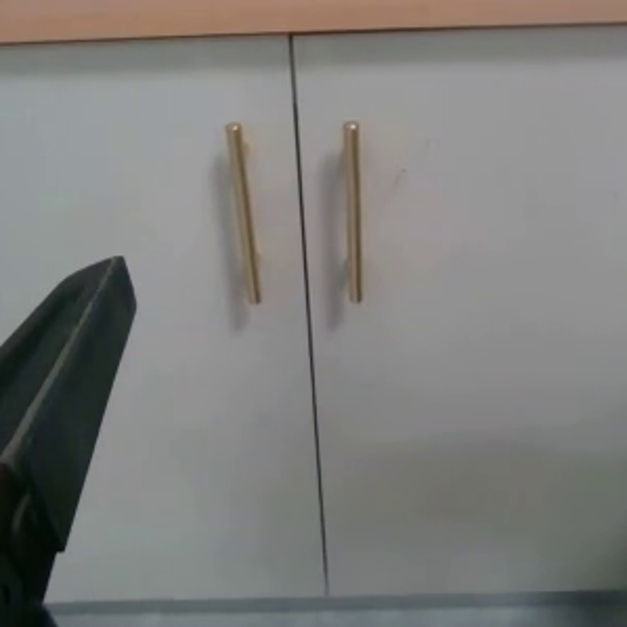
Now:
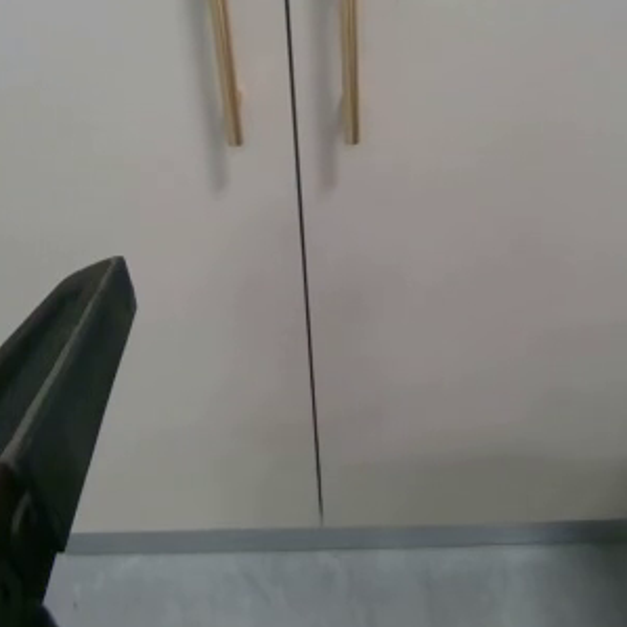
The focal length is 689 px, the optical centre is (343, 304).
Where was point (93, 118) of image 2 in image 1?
[130, 272]
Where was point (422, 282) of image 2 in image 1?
[417, 398]
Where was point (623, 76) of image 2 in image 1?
[592, 239]
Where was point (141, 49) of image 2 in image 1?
[173, 220]
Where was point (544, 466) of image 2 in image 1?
[527, 544]
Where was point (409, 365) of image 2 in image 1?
[406, 464]
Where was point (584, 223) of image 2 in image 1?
[559, 352]
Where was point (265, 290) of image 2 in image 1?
[278, 405]
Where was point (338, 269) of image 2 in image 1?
[343, 388]
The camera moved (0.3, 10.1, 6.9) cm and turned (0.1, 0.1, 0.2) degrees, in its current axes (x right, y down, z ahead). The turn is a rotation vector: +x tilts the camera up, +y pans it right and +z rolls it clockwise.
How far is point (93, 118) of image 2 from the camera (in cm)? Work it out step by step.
In image 1: (130, 272)
Lens distortion: small
Without the rotation = (130, 272) rotated by (-0.1, -0.1, -0.2) degrees = (129, 274)
Parallax in y = 274 - 118 = 156 px
Pixels from centre = 274 - 304 = -30 px
Depth = (focal length * move down - pixels from centre * move ahead) / parallax = (689 * 10.1 - (-30) * 6.9) / 156 = (6958.9 - (-207)) / 156 = 7165.9 / 156 = 45.9 cm
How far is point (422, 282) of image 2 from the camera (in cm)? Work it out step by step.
In image 1: (417, 398)
Lens distortion: small
Without the rotation = (417, 398) rotated by (-0.1, -0.1, -0.2) degrees = (416, 399)
Parallax in y = 399 - 282 = 117 px
Pixels from centre = 399 - 304 = 95 px
Depth = (focal length * move down - pixels from centre * move ahead) / parallax = (689 * 10.1 - 95 * 6.9) / 117 = (6958.9 - 655.5) / 117 = 6303.4 / 117 = 53.9 cm
